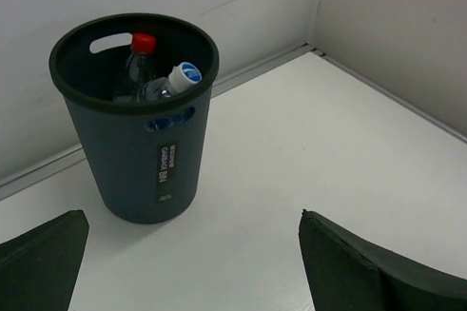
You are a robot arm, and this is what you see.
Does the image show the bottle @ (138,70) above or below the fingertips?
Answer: Above
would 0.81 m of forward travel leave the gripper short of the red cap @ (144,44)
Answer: No
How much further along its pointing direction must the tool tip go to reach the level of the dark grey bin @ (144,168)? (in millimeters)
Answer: 216 mm
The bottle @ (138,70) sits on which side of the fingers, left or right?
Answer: Left
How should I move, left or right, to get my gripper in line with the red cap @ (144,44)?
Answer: Left
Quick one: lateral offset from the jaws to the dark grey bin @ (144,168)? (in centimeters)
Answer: Left: 6.7 cm
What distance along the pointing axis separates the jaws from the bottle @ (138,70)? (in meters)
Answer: 0.355 m
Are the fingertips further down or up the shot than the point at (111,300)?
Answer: Up
